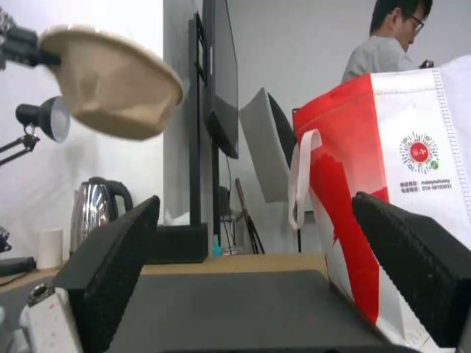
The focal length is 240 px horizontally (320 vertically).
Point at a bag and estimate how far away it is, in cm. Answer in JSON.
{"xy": [386, 136], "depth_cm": 35.3}
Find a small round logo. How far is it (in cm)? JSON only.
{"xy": [419, 150], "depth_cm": 34.3}
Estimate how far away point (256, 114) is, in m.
1.908
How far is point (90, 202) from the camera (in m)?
0.843
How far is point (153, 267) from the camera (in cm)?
82.5
